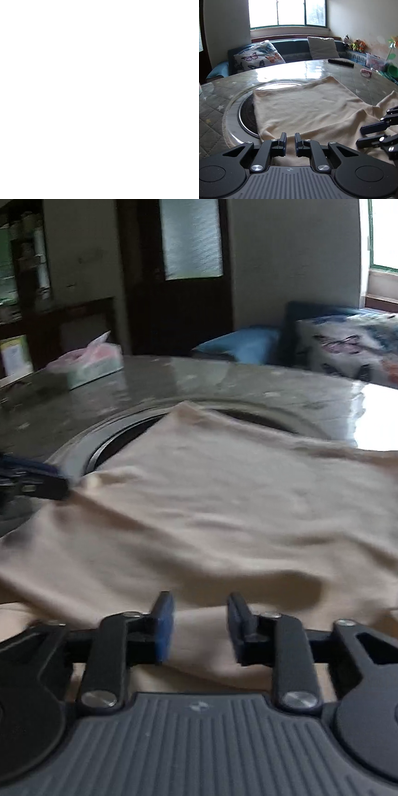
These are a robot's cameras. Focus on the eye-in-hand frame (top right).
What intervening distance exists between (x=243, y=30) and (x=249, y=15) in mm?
268

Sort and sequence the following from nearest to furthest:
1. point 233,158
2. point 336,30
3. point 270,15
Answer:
1. point 233,158
2. point 270,15
3. point 336,30

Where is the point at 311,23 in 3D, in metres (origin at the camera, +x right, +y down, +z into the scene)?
(0.362, -2.004, 2.500)

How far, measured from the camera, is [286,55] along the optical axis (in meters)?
1.828

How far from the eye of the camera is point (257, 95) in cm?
31.5

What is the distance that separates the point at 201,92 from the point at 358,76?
715mm

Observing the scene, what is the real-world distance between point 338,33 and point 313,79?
2.725 m

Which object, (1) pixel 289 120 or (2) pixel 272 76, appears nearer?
(1) pixel 289 120

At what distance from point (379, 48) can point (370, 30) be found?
41.5 cm

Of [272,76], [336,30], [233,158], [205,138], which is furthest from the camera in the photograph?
[336,30]

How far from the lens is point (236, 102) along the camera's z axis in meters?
0.305

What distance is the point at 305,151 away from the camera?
0.096 meters

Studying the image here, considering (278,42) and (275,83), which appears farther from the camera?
(278,42)

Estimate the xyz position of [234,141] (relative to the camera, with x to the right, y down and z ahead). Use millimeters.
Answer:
(-128, 83, 191)

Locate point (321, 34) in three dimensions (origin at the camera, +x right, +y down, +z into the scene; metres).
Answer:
(0.616, -1.715, 2.632)

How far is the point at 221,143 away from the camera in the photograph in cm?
18.1

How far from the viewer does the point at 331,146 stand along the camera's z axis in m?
0.088

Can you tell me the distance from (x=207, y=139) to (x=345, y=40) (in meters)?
2.760

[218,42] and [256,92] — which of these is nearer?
[256,92]

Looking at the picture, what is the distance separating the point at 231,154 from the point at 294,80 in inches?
14.44

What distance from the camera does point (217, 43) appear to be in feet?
4.427

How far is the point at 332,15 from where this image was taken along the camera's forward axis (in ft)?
7.643

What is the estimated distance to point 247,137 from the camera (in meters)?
0.207
